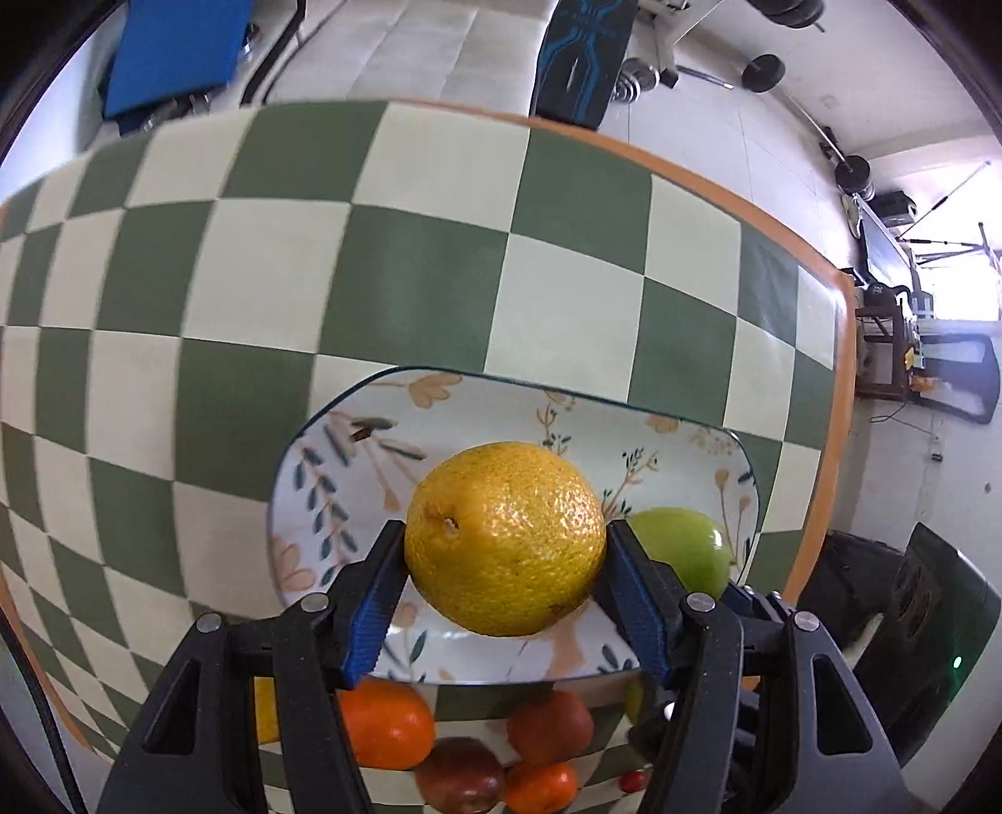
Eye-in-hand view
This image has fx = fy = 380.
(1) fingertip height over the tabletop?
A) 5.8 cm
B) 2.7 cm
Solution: A
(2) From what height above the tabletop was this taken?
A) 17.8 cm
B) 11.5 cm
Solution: A
